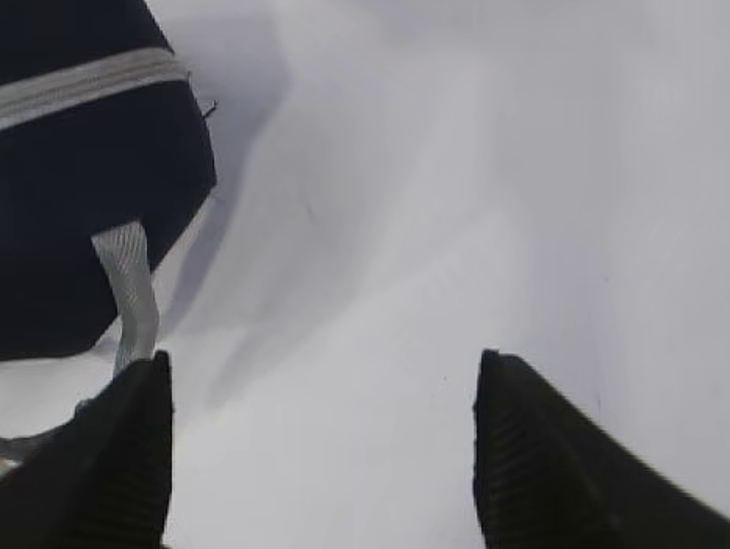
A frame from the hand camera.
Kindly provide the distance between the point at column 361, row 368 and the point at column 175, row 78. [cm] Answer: 20.7
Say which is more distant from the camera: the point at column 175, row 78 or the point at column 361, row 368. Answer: point at column 361, row 368
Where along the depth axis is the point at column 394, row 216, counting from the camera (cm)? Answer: 47.4
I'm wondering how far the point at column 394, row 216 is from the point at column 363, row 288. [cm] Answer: 4.9
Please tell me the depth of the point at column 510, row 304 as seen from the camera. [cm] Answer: 46.4
